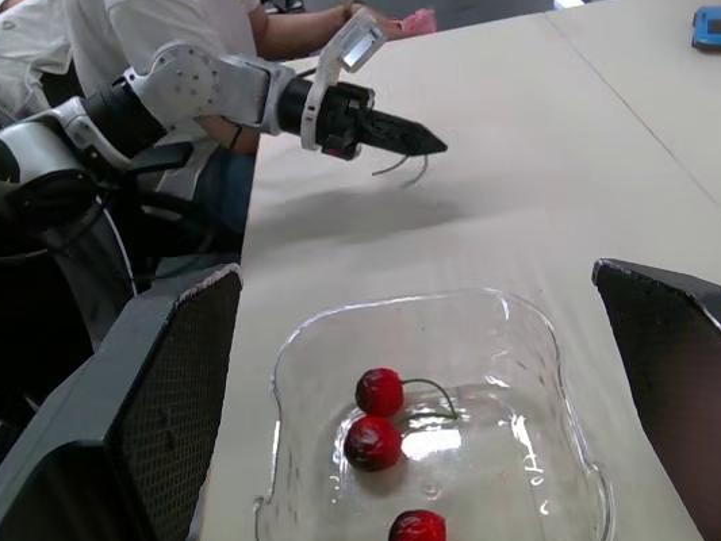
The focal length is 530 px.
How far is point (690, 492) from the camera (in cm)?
7.5
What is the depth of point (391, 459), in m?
0.297
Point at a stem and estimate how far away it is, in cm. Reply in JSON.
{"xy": [418, 380], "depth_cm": 33.4}
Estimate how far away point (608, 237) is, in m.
0.403
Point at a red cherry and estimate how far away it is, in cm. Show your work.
Pixel: (374, 441)
Endpoints: (344, 444), (401, 444)
Size in pixels = 401 - 344 = 57 px
True size ~ 3.3 cm
Depth = focal length * true size / size in pixels = 530 * 3.3 / 57 = 30.7 cm
